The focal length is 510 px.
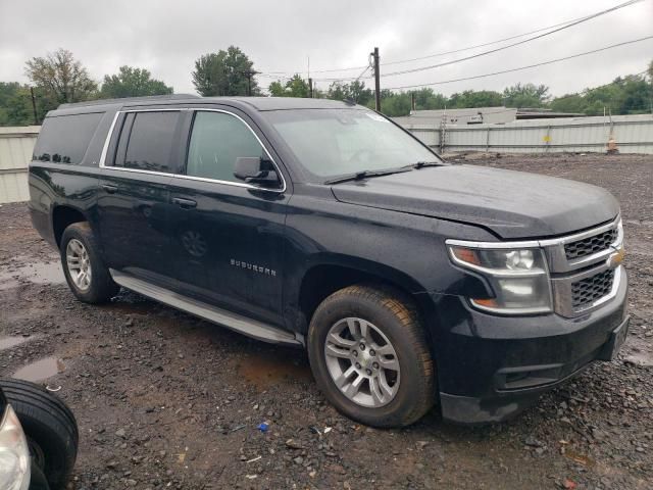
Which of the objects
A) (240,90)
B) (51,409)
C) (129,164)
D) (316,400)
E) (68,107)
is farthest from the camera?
(240,90)

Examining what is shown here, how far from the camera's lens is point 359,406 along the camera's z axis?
308 centimetres

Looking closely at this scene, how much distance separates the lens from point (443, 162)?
4250mm

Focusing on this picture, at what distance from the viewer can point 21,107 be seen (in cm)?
5544

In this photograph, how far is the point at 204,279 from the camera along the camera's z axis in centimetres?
386

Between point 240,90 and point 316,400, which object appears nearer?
point 316,400

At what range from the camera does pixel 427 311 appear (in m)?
2.69

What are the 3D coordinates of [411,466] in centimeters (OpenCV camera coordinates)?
(45, 118, 274)

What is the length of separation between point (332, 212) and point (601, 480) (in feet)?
6.50

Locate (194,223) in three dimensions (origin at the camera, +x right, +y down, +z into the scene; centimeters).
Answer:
(-98, -16, 380)

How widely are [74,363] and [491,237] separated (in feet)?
10.9

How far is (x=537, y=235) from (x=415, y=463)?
1.36 m

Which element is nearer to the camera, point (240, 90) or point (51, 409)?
point (51, 409)

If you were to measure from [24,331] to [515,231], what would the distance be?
444 centimetres

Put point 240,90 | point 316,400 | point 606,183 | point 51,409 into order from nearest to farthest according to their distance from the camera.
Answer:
point 51,409 → point 316,400 → point 606,183 → point 240,90

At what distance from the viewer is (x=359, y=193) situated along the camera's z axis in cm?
304

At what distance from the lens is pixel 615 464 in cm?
267

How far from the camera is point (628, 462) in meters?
2.68

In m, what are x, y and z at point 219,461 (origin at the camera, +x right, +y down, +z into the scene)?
(-0.59, 1.19, 2.82)

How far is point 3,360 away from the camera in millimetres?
4172

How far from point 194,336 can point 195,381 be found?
83 centimetres

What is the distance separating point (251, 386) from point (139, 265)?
163 cm
